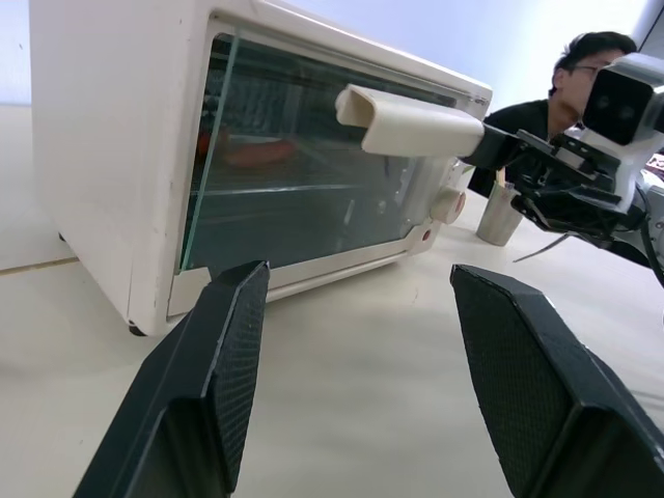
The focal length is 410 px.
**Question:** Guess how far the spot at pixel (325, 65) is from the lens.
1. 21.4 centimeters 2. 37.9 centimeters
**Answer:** 1.

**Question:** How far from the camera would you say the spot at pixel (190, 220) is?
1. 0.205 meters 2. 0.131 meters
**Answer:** 1.

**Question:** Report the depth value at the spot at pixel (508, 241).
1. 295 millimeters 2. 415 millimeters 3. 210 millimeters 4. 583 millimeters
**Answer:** 4.

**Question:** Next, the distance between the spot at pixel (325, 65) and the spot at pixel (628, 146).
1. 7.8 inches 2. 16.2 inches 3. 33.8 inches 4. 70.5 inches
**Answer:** 1.

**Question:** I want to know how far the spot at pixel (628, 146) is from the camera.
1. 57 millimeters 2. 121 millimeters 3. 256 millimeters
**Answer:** 3.

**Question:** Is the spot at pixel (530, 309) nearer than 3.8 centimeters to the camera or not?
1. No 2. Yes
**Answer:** 1.

